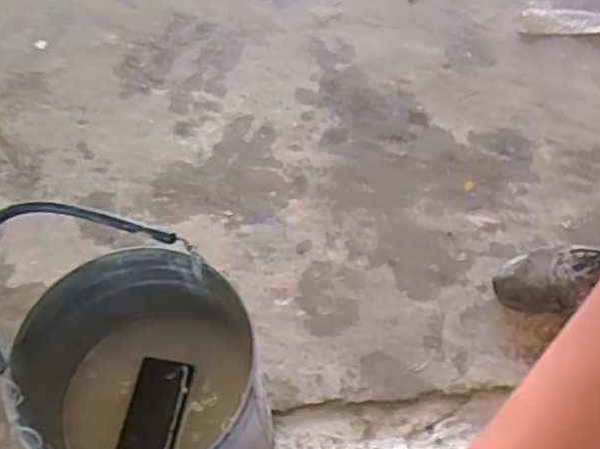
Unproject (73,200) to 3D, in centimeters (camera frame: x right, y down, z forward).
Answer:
(-40.4, -4.3, 126.2)

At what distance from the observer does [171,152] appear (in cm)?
133.3

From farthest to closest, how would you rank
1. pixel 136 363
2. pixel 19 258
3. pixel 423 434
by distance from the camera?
pixel 19 258
pixel 423 434
pixel 136 363

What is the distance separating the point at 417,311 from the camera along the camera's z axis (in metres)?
1.159

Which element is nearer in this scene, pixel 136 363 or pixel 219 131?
pixel 136 363

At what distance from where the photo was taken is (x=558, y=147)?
4.377 ft

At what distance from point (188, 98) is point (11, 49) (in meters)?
0.390

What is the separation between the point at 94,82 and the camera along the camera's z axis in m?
1.431

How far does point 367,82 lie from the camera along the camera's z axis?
1415 millimetres

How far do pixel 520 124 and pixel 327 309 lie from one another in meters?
0.543

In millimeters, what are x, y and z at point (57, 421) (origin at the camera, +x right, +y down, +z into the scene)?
(-297, 241, 860)

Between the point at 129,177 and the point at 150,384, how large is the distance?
0.501 meters

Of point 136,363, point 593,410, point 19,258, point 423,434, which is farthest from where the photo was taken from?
point 19,258

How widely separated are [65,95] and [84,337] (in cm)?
67.8

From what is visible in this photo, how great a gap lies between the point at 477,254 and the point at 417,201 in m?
0.145

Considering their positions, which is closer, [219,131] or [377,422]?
[377,422]

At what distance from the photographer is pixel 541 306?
113.0cm

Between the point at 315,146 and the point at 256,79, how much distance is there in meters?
0.202

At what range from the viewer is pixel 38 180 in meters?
1.309

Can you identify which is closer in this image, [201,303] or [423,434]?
[201,303]

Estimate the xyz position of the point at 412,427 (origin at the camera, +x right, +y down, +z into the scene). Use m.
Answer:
(0.172, 0.311, 1.072)

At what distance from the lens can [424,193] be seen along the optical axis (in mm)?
1272

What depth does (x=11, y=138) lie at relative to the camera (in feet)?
4.473
